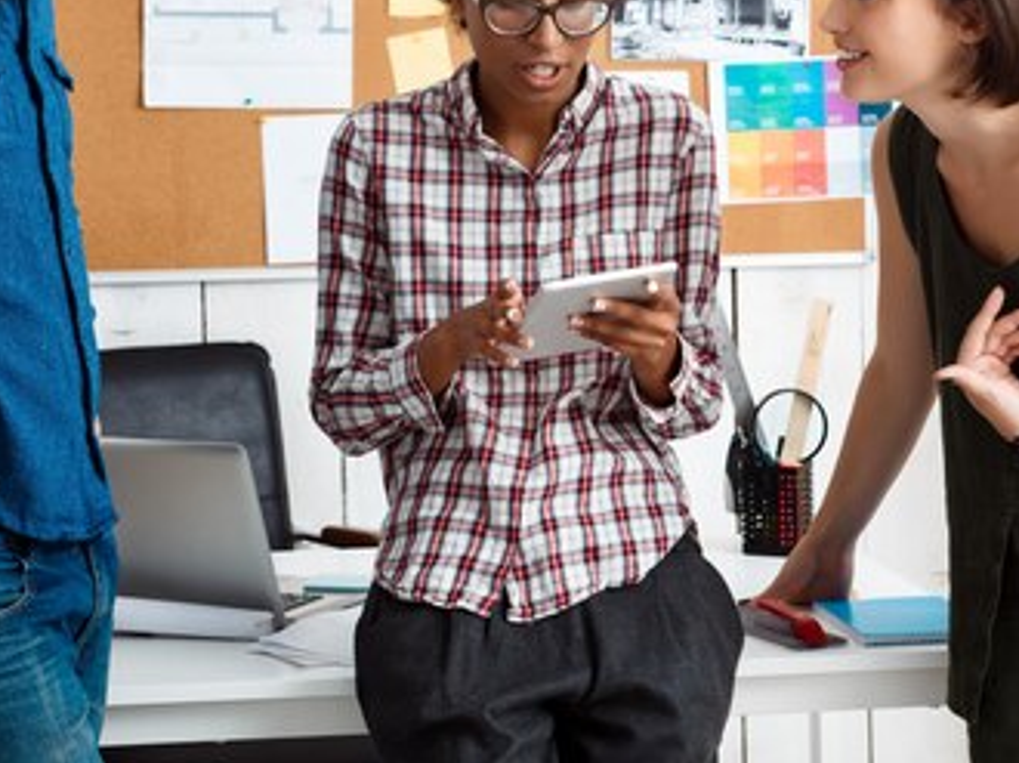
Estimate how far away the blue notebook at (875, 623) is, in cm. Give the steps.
Edges: (817, 612), (948, 607)
Real span ~ 13.1 cm
Span in the image = sqrt((948 - 817)**2 + (612 - 607)**2) = 131 px
Focal length ~ 2170 px
Distance from the camera = focal length * real span / span in the image = 2170 * 13.1 / 131 = 217.0 cm
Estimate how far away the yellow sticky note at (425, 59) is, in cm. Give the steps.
Edges: (389, 65), (453, 52)
Real span ~ 10.4 cm
Span in the image = sqrt((453 - 389)**2 + (65 - 52)**2) = 65 px
Distance from the camera = focal length * real span / span in the image = 2170 * 10.4 / 65 = 347.2 cm
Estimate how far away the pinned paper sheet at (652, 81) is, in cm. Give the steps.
Edges: (610, 71), (690, 71)
Real span ~ 13.0 cm
Span in the image = 690 - 610 = 80 px
Distance from the camera = focal length * real span / span in the image = 2170 * 13.0 / 80 = 352.6 cm
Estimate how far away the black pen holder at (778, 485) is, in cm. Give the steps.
Edges: (788, 388), (754, 555)
Real span ~ 19.6 cm
Span in the image = sqrt((788 - 754)**2 + (555 - 388)**2) = 170 px
Distance from the camera = focal length * real span / span in the image = 2170 * 19.6 / 170 = 250.2 cm
